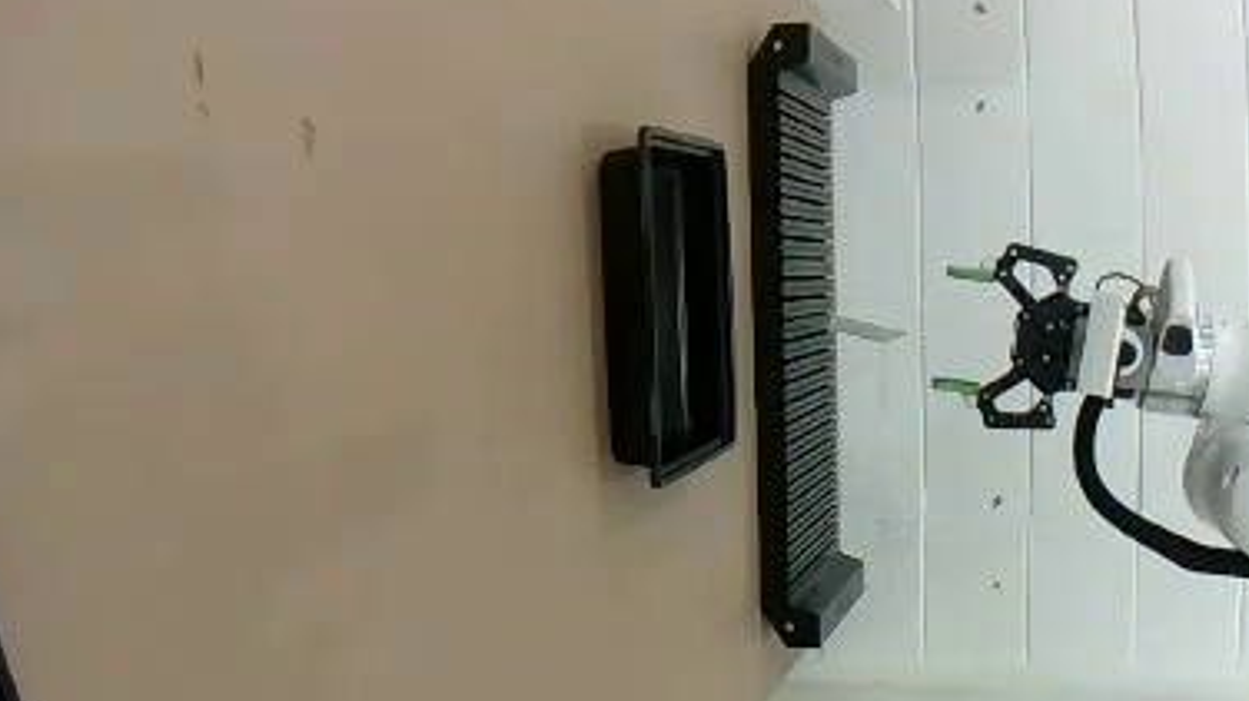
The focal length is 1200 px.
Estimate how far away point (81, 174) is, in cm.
27.3
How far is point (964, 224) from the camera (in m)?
2.028
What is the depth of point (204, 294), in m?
0.325
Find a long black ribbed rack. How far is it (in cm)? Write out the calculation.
Position in the image: (802, 68)
Edge pixels: (801, 24), (809, 645)
Apparent span = sqrt((809 - 801)^2 + (645 - 24)^2) = 621 px
Real span ≈ 47.1 cm
Distance from the camera = focal length * real span / apparent span = 1200 * 47.1 / 621 = 91.0 cm
